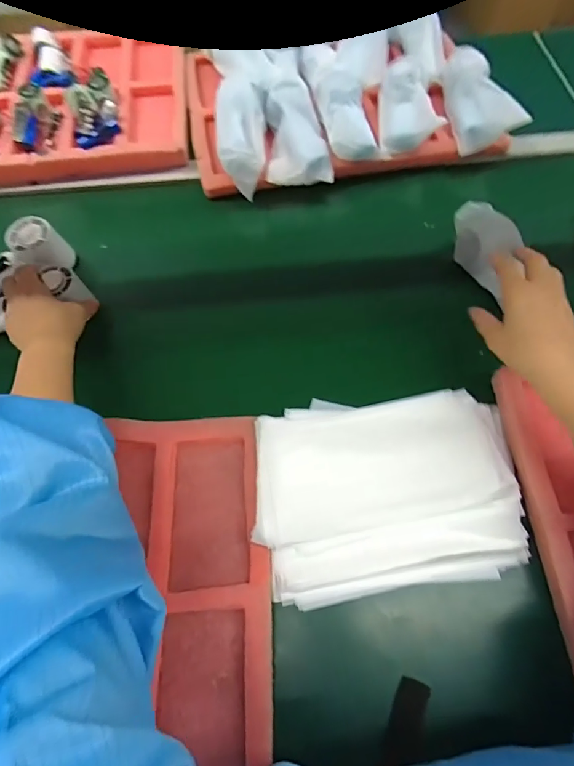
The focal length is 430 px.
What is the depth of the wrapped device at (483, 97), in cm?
65.3
